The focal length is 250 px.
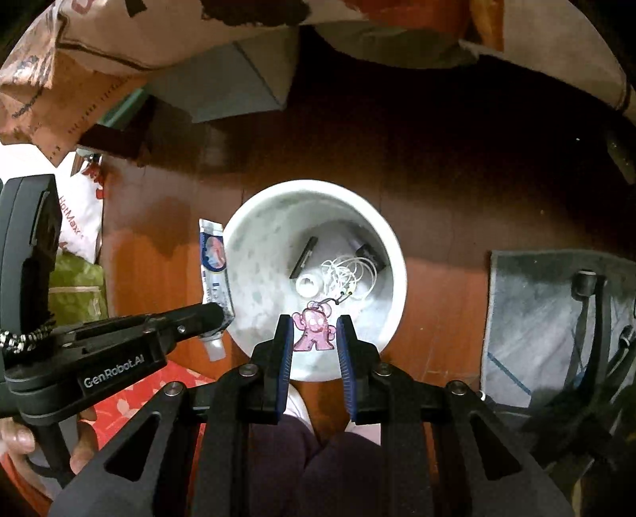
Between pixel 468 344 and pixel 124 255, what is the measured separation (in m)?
0.856

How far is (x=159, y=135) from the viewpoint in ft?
1.667

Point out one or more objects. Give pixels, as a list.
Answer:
- pink figure charm (313, 331)

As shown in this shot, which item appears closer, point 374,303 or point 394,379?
point 394,379

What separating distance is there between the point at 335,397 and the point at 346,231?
0.292m

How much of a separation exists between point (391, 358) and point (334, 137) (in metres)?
0.376

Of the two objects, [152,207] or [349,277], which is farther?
[152,207]

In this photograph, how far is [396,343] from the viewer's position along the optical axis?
1.180 ft

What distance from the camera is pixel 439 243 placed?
332 millimetres

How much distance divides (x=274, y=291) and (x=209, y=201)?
253 millimetres

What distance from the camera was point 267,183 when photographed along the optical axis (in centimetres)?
41.2

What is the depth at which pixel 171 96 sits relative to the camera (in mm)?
346

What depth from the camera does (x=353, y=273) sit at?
36.3cm

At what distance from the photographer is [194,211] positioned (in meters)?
0.469

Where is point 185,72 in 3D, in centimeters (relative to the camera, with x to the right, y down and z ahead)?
(-20.8, -31.6, 27.5)

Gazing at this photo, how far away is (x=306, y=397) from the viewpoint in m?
0.414

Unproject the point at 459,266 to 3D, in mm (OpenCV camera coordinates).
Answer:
(227, 5, 323)

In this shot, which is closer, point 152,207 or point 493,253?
point 493,253
